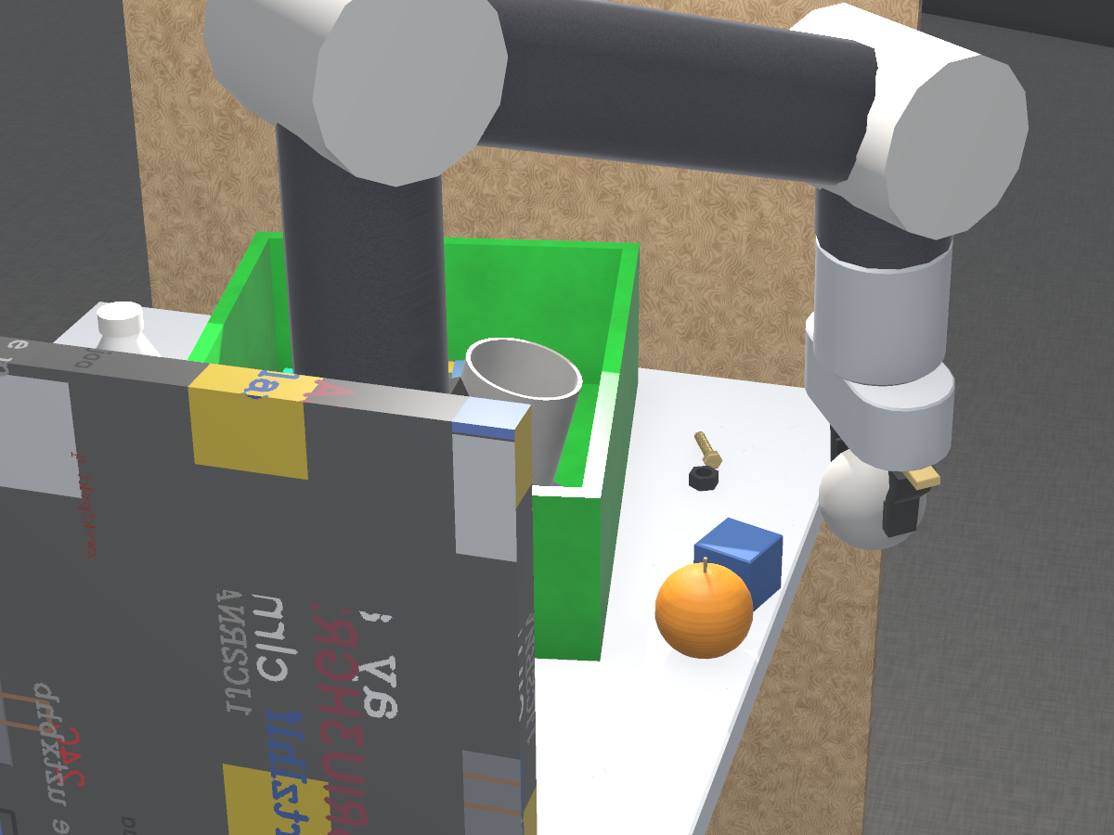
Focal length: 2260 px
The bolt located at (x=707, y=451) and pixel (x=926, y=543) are 1.16 m apart.
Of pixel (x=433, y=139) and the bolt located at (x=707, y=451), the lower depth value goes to pixel (x=433, y=139).
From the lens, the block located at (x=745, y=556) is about 1.48 m away.
